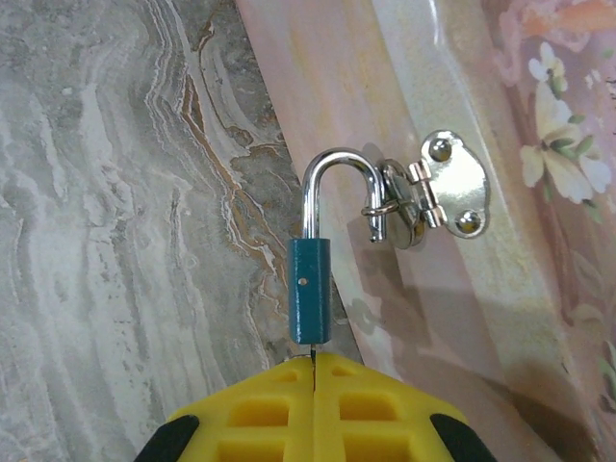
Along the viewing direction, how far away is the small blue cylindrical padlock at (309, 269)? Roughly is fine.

In this image, the depth of the small blue cylindrical padlock at (309, 269) is roughly 9 cm.

